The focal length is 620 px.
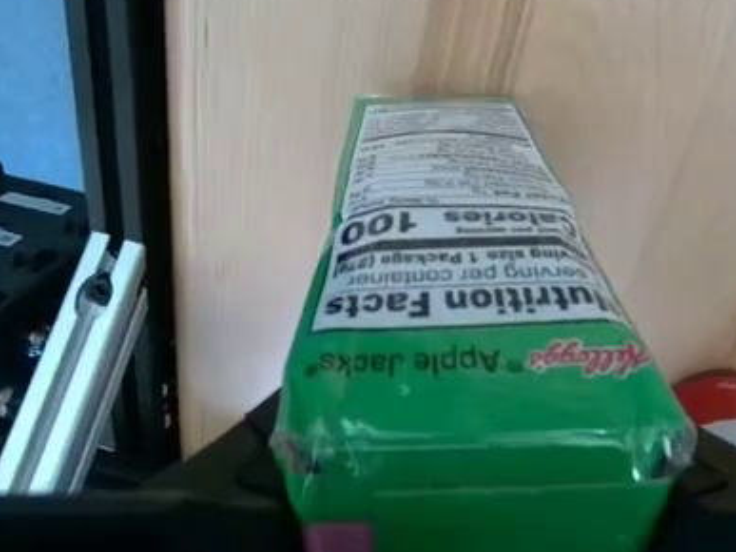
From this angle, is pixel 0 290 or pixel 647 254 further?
pixel 0 290

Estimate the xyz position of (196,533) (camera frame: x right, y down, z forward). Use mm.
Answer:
(-11, 16, 39)

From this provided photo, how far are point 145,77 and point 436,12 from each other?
87mm

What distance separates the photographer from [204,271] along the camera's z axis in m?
0.21

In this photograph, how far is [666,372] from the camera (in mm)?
187

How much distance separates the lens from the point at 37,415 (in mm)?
191

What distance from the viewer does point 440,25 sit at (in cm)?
15.4

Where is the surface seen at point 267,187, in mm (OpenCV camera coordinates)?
(-30, -27, 189)

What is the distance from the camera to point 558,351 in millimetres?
61

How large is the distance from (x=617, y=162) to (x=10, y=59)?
1257 millimetres

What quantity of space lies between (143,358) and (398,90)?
0.14 m

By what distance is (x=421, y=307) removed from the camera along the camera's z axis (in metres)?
0.07

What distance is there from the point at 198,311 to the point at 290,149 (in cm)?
7.3

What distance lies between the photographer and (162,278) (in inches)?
8.56

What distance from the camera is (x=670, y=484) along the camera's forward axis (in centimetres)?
5.9

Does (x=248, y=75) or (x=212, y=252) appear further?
(x=212, y=252)

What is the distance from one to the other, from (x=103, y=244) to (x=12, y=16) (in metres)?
1.12

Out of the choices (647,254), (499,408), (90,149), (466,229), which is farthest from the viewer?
(90,149)

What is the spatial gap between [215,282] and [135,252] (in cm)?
2.7

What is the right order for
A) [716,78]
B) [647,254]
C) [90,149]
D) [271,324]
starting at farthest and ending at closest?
1. [271,324]
2. [90,149]
3. [647,254]
4. [716,78]

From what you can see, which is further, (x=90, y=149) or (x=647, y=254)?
(x=90, y=149)

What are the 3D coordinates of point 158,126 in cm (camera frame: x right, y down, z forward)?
(-6.4, -4.6, 19.0)

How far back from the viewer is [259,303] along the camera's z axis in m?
0.21
